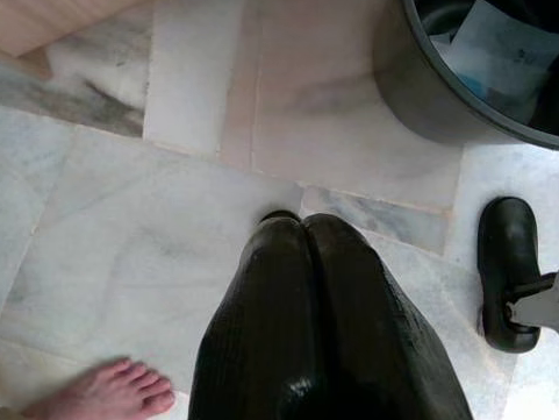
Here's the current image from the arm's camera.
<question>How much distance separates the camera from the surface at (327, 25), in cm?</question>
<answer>approximately 61.9cm</answer>
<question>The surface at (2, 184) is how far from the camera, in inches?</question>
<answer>approximately 25.6in</answer>
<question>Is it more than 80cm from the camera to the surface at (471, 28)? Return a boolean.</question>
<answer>false</answer>
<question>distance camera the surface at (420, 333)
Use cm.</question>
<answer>approximately 6.4cm</answer>
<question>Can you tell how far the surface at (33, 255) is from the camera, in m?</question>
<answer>approximately 0.649m</answer>
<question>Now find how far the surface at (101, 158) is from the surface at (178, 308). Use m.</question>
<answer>approximately 0.230m</answer>
